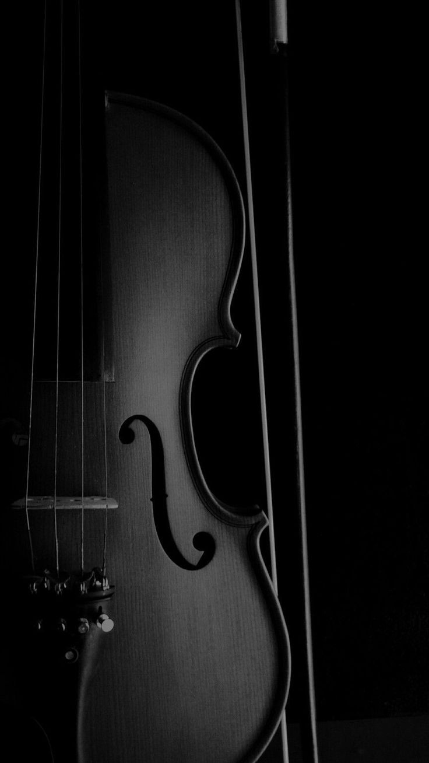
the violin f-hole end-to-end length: 76 mm.
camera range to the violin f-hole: 506 mm.
